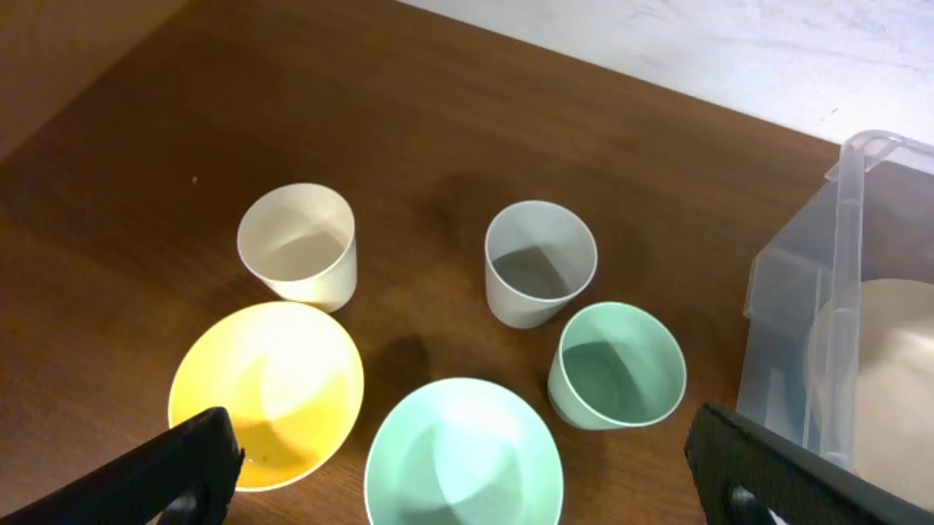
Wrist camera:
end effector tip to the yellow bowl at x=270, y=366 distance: 298mm.
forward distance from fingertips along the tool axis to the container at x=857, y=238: 171mm.
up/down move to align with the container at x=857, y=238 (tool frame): 30mm down.
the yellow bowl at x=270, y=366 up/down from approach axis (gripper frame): 152mm down.
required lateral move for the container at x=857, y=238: Right.
